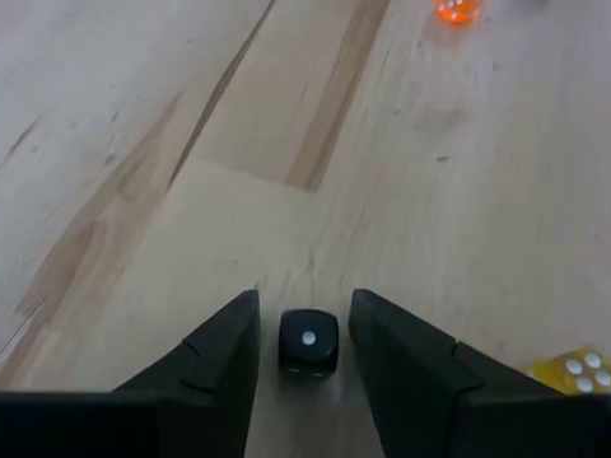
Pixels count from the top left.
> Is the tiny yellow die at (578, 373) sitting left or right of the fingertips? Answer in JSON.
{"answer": "right"}
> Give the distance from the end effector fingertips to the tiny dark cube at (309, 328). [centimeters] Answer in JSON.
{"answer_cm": 1.4}
